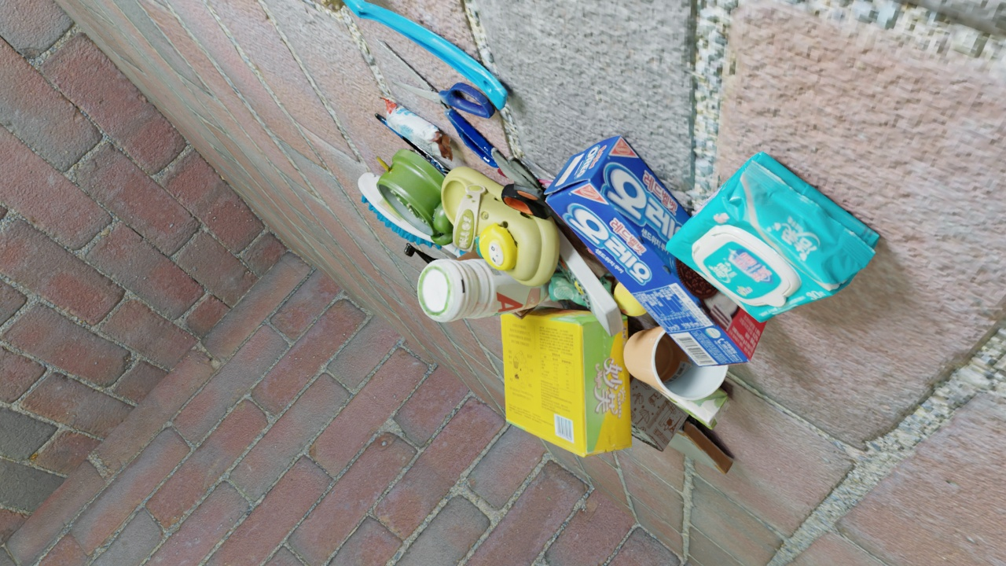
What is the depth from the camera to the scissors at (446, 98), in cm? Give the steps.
Opposite edges: (383, 42), (498, 167)
Real size across the line of sight ≈ 16.5 cm
Size in the image = √((498 - 383)² + (167 - 42)²) = 170 px
Focal length ≈ 720 px
Depth = focal length × real size / size in the image = 720 × 16.5 / 170 = 69.9 cm
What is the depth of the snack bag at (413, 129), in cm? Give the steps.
Opposite edges: (382, 98), (452, 159)
Real size across the line of sight ≈ 10.3 cm
Size in the image = √((452 - 382)² + (159 - 98)²) = 93 px
Depth = focal length × real size / size in the image = 720 × 10.3 / 93 = 79.7 cm
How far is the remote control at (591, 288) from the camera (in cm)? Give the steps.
Opposite edges: (558, 233), (621, 332)
Real size across the line of sight ≈ 12.2 cm
Size in the image = √((621 - 558)² + (332 - 233)²) = 117 px
Depth = focal length × real size / size in the image = 720 × 12.2 / 117 = 75.1 cm
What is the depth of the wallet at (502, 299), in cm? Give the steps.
Opposite edges: (456, 258), (531, 310)
Real size across the line of sight ≈ 11.7 cm
Size in the image = √((531 - 456)² + (310 - 258)²) = 91 px
Depth = focal length × real size / size in the image = 720 × 11.7 / 91 = 92.6 cm
